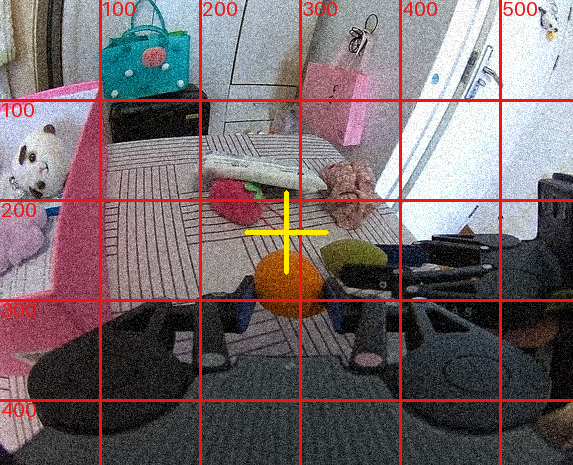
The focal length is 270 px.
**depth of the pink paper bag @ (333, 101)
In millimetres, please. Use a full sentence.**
In camera coordinates, the pink paper bag @ (333, 101) has a depth of 856mm.

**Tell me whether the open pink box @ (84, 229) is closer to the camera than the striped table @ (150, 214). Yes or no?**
yes

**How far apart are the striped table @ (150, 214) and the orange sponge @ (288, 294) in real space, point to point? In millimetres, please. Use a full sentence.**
The real-world distance between the striped table @ (150, 214) and the orange sponge @ (288, 294) is approximately 190mm.

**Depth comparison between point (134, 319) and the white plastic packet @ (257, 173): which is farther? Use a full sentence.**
For point (134, 319) versus the white plastic packet @ (257, 173), the deeper object is the white plastic packet @ (257, 173).

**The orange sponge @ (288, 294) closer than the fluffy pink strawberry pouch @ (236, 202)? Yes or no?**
yes

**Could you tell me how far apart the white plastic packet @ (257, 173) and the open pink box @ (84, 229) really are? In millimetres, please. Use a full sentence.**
The distance of the white plastic packet @ (257, 173) from the open pink box @ (84, 229) is about 167mm.

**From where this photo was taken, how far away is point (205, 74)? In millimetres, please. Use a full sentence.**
From the lens, point (205, 74) is about 894mm away.

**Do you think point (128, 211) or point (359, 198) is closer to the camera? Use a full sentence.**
Measured from the camera, the closer of point (128, 211) and point (359, 198) is point (128, 211).

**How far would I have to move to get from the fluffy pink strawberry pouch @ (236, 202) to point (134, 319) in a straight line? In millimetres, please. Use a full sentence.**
Going straight from the fluffy pink strawberry pouch @ (236, 202) to point (134, 319) covers 181mm.

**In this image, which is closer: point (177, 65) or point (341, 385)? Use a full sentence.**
Between point (177, 65) and point (341, 385), the one more in the foreground is point (341, 385).

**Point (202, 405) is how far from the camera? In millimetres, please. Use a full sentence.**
In camera coordinates, point (202, 405) has a depth of 43mm.

